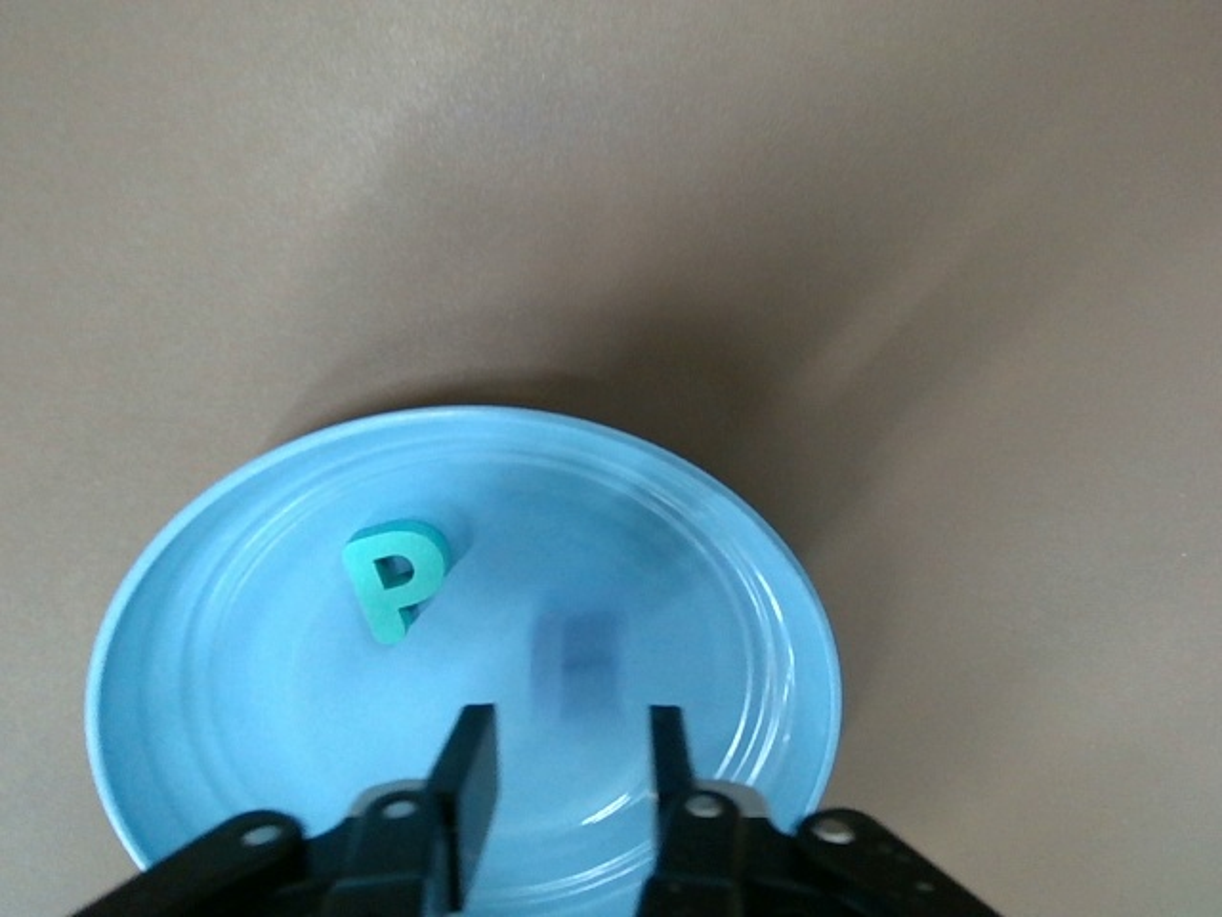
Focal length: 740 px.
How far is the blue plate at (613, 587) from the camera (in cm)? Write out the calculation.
True span ≈ 18.7 cm
Opposite edges: (110, 607), (838, 708)
Span in the image = √((838 − 110)² + (708 − 607)²) = 735 px
Distance = focal length × true span ÷ span in the image = 740 × 18.7 ÷ 735 = 18.8 cm
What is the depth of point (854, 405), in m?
0.201
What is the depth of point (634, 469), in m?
0.180
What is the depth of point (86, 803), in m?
0.222
